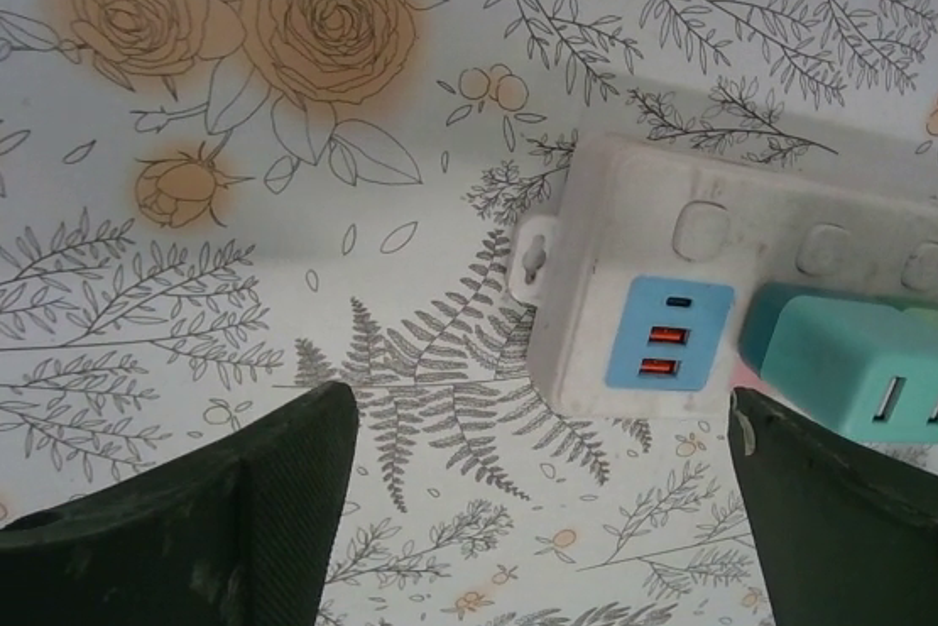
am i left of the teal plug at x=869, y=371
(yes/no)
yes
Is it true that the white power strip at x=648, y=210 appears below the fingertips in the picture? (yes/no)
No.
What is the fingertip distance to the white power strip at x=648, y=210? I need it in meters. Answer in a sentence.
The Euclidean distance from the gripper fingertips to the white power strip at x=648, y=210 is 0.057 metres.
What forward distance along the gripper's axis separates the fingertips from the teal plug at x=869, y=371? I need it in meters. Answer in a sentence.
The approach depth from the fingertips to the teal plug at x=869, y=371 is about 0.006 metres.
